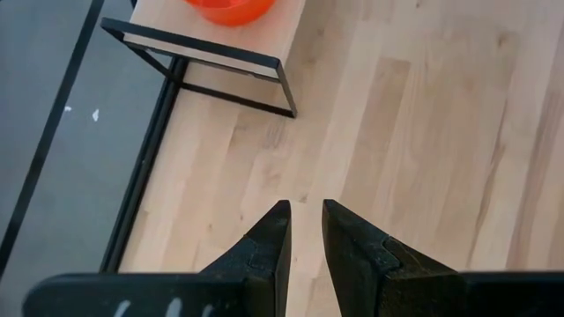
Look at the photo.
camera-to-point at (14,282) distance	1.39 meters
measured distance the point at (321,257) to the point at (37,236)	1.63 meters
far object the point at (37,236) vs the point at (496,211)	The point at (37,236)
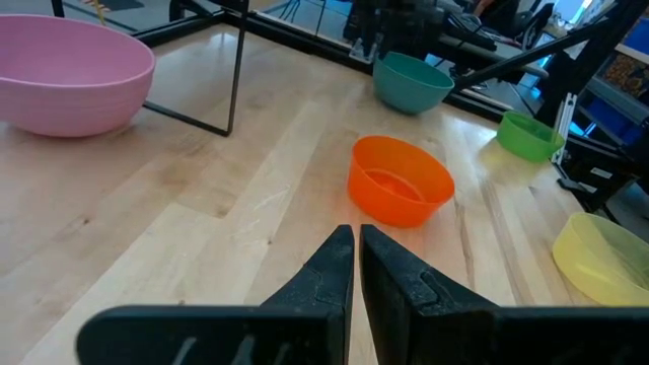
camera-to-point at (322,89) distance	0.57 meters
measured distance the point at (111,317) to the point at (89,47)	0.41 meters
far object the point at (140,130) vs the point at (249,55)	The point at (249,55)
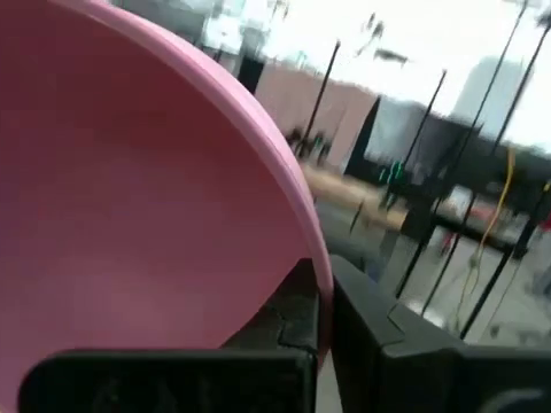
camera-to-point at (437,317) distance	2.68 meters
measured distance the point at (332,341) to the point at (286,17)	3.63 meters
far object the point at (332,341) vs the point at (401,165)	The point at (401,165)
